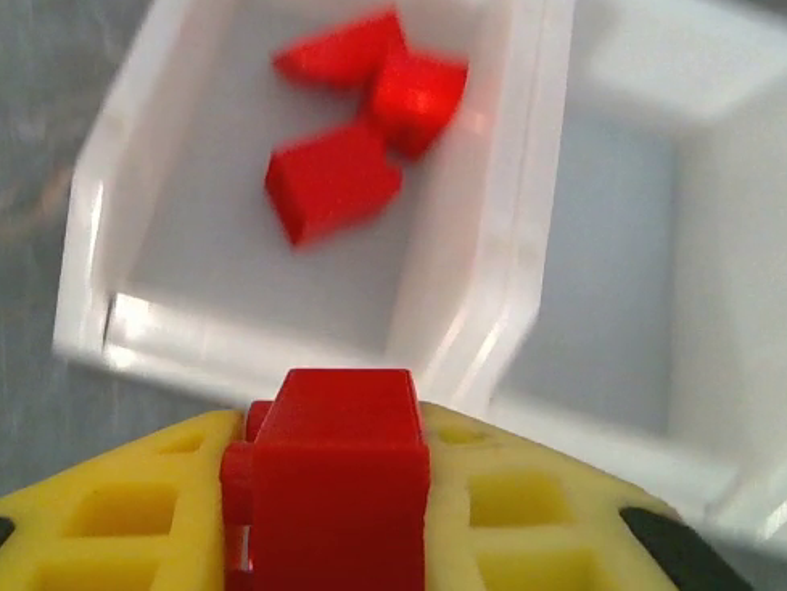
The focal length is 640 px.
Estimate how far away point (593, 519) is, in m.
0.062
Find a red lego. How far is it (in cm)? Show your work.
Pixel: (335, 437)
Opposite edges: (222, 479), (428, 479)
Span in the image = 428 - 222 = 206 px
Real span ≈ 2.3 cm
Distance from the camera = focal length * real span / span in the image = 640 * 2.3 / 206 = 7.1 cm
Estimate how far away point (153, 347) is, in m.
0.194
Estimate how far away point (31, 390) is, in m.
0.215
